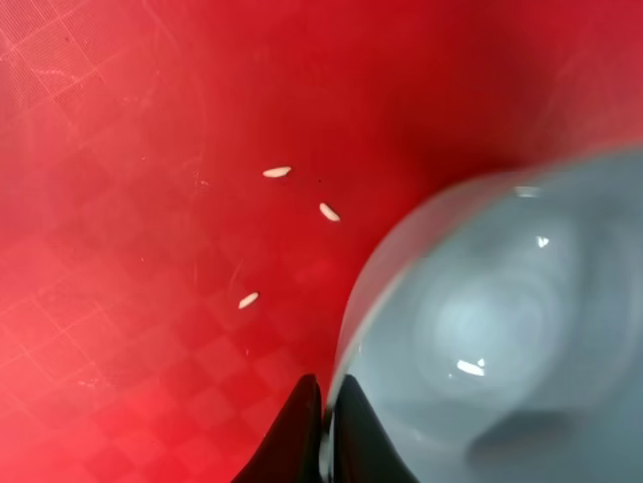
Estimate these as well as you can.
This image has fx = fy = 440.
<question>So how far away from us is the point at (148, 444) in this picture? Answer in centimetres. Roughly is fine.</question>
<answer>That's 13 centimetres.</answer>
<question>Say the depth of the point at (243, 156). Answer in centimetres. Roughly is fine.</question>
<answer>Estimated at 11 centimetres.</answer>
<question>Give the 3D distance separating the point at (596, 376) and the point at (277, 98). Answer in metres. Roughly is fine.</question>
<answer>About 0.13 metres.</answer>
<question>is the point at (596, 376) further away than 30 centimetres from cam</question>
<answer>Nope.</answer>
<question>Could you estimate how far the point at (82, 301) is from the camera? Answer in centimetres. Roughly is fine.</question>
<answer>Estimated at 12 centimetres.</answer>
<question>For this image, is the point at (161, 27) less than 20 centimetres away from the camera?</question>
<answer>Yep.</answer>
